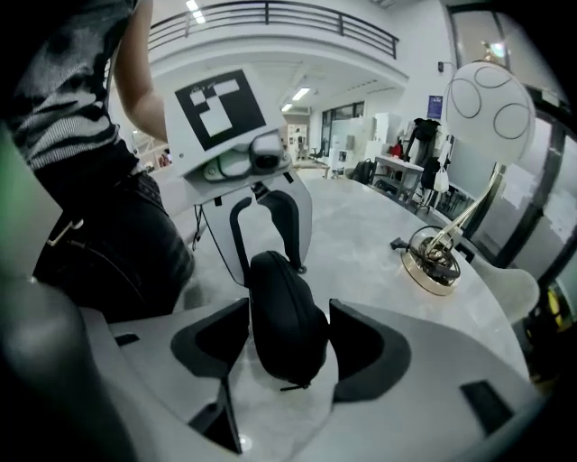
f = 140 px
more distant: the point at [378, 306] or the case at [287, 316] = The point at [378, 306]
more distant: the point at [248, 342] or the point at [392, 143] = The point at [392, 143]
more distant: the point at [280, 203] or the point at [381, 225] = The point at [381, 225]
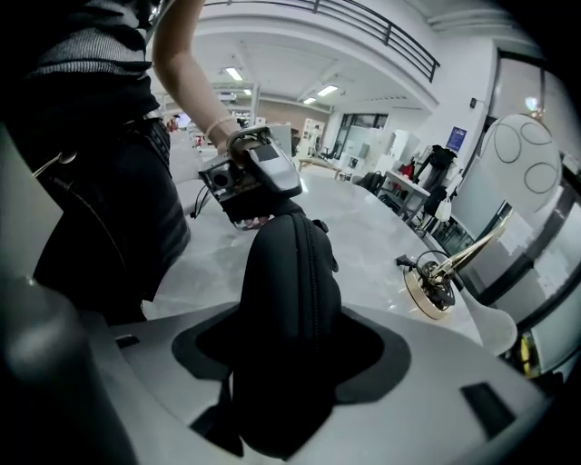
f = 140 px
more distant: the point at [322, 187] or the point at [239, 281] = The point at [322, 187]
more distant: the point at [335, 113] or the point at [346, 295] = The point at [335, 113]
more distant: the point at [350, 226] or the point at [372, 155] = The point at [372, 155]
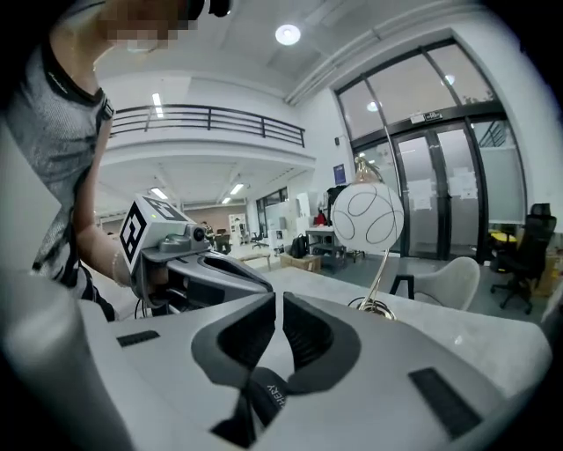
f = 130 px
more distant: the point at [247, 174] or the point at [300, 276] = The point at [247, 174]
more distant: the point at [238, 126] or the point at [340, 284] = The point at [238, 126]
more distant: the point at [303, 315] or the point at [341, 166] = The point at [341, 166]
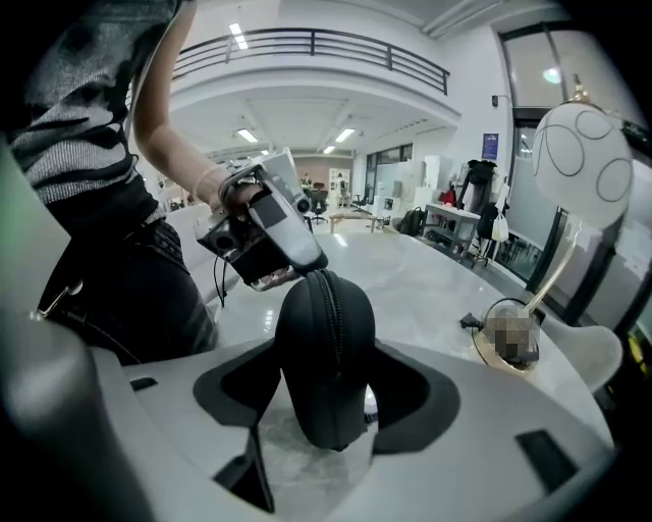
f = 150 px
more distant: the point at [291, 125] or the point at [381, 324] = The point at [291, 125]
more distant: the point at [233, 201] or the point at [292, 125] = The point at [292, 125]
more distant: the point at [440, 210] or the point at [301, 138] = The point at [301, 138]
